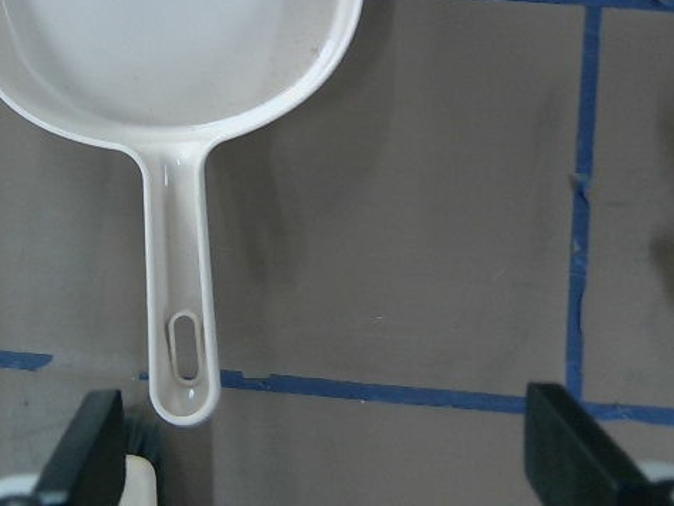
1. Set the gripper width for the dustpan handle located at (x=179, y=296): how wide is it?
3.0 cm
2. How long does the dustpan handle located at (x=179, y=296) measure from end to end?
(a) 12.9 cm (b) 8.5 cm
(a)
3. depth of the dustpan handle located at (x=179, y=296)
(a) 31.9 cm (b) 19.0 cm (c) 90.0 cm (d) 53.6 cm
(a)
